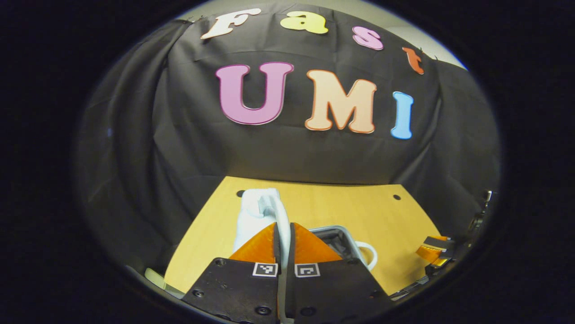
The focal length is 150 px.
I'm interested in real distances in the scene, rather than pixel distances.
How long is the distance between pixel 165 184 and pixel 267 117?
717mm

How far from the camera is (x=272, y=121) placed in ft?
1.782

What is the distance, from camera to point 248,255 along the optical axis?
7.7 centimetres

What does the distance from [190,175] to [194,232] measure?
16.66 inches

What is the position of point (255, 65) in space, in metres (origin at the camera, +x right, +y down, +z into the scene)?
(-0.122, -0.425, 0.411)

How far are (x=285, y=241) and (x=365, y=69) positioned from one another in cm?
70.3

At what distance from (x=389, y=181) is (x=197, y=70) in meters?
1.226

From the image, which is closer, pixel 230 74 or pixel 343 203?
pixel 230 74

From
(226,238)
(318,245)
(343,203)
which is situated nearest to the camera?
(318,245)

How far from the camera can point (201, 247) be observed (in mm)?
333

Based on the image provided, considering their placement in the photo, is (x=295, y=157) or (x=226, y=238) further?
(x=295, y=157)

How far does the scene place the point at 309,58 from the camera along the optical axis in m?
0.399

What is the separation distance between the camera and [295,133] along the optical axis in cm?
57.6

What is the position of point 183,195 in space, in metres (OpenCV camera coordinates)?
(-0.678, 0.226, 0.733)

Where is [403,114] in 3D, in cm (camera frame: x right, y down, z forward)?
(60.5, -30.0, 52.1)

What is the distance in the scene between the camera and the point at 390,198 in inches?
24.55

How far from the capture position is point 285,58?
39.8cm

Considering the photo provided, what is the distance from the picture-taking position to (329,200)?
61.9 cm

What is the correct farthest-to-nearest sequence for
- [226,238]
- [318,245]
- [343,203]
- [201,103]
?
[343,203], [201,103], [226,238], [318,245]

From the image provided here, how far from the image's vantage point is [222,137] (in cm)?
57.8

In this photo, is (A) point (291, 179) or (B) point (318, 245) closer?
(B) point (318, 245)

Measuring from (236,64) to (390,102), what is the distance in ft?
2.306

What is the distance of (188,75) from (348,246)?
0.946 metres
